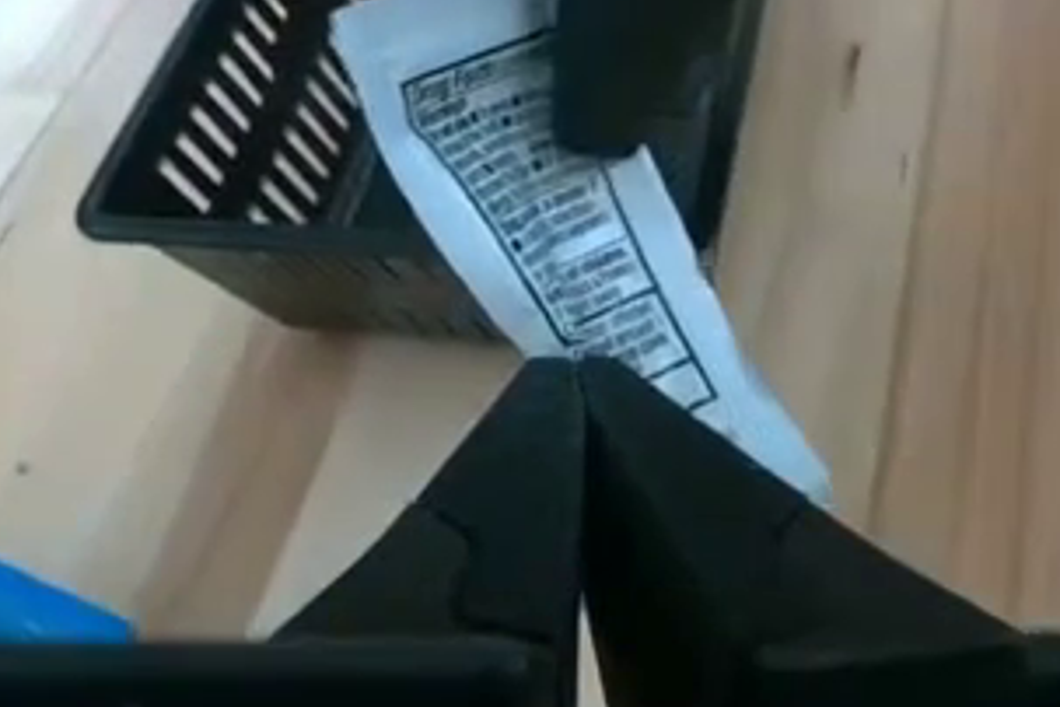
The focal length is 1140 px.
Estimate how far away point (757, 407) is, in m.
0.120
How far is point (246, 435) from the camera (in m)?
0.228
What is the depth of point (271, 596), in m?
0.204
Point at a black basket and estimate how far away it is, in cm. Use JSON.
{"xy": [267, 106], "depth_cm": 24.1}
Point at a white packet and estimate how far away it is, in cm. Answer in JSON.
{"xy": [540, 194], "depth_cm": 11.3}
